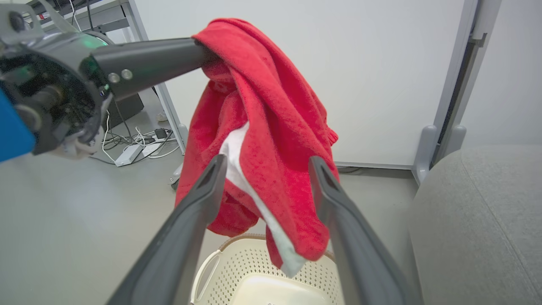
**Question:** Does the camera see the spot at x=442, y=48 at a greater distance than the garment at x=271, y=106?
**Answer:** yes

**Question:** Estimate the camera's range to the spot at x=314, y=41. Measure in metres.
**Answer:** The range from the camera to the spot at x=314, y=41 is 0.605 m.

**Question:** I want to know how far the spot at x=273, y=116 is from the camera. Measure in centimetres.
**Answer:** Along the camera's viewing axis, the spot at x=273, y=116 is 11.6 cm out.

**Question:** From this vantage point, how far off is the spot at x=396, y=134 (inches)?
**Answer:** The spot at x=396, y=134 appears at a camera distance of 27.3 in.

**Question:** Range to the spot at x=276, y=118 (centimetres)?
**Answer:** The distance from the camera to the spot at x=276, y=118 is 11.6 cm.

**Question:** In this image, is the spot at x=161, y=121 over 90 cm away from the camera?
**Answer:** yes

